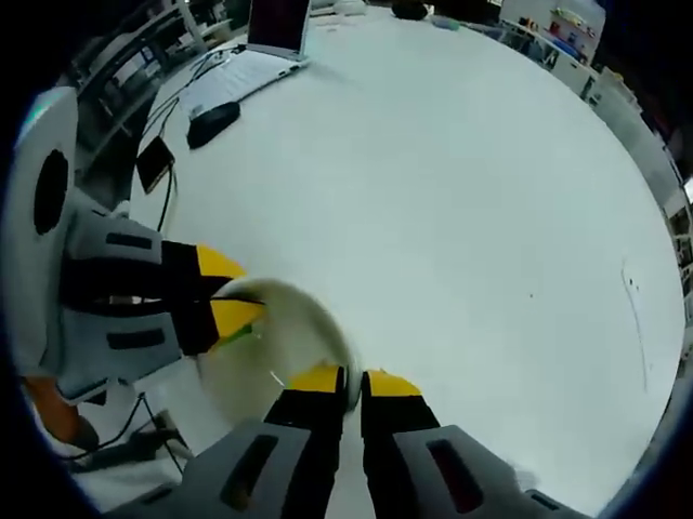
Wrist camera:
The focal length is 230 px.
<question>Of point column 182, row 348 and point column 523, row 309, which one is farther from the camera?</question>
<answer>Point column 523, row 309.</answer>
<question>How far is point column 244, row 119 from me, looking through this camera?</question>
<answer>Roughly 26.9 cm.</answer>
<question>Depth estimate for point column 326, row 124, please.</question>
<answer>Roughly 24.2 cm.</answer>
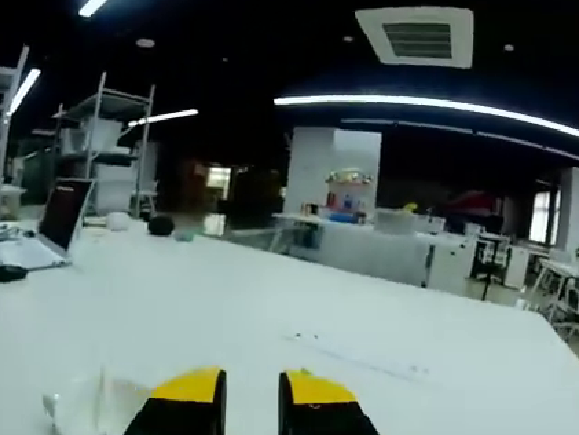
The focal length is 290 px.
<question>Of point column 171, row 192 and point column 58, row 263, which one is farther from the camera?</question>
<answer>Point column 171, row 192.</answer>
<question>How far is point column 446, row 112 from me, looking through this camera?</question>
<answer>Roughly 399.9 cm.</answer>
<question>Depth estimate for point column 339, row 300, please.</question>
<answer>Roughly 73.9 cm.</answer>
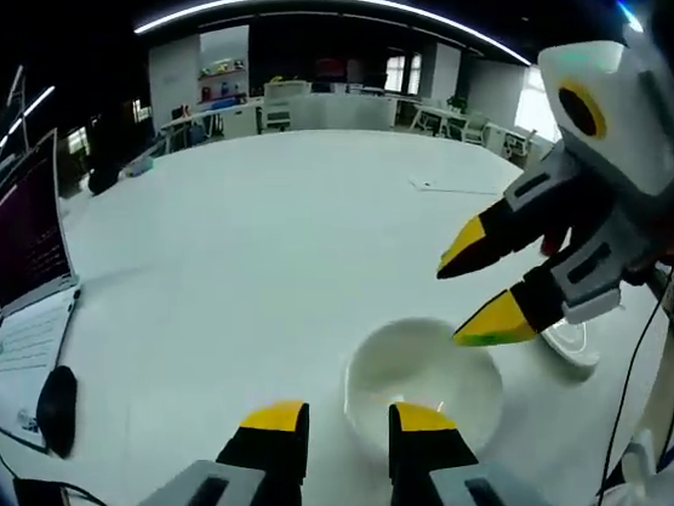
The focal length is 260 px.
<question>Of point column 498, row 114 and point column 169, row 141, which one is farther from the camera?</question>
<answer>Point column 498, row 114.</answer>
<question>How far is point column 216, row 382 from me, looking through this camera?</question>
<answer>Roughly 17.6 cm.</answer>
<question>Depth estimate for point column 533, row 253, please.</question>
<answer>Roughly 35.3 cm.</answer>
